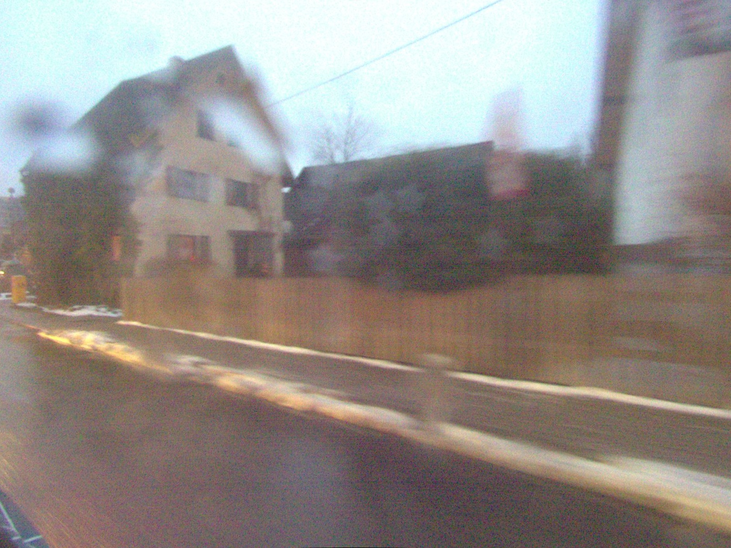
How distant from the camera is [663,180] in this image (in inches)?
361

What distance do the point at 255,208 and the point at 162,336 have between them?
487 inches

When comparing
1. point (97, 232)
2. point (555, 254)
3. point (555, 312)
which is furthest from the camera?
point (97, 232)

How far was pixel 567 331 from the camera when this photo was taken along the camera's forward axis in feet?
16.5

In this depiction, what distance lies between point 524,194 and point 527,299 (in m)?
1.28

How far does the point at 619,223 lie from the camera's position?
19.8ft

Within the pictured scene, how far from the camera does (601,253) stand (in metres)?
5.81

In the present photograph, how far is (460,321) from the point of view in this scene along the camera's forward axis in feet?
19.4

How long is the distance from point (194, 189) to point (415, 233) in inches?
696

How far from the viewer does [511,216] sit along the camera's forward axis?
553 centimetres

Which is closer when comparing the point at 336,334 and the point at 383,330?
the point at 383,330

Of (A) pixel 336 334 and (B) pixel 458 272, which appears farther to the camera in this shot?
(A) pixel 336 334

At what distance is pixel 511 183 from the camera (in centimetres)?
541

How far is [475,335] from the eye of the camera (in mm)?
5712

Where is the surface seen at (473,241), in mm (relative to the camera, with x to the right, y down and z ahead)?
(1327, -384, 5638)

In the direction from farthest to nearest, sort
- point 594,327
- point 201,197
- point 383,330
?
point 201,197, point 383,330, point 594,327

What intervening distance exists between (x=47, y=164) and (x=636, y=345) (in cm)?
2242

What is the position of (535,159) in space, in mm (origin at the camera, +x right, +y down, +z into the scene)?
(2102, -1381, 5677)

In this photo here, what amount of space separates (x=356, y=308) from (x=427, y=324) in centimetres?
134

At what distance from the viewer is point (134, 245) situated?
16.6 meters

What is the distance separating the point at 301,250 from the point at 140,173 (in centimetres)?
1147

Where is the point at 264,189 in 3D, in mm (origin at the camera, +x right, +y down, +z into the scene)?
(-4976, -4021, 22336)
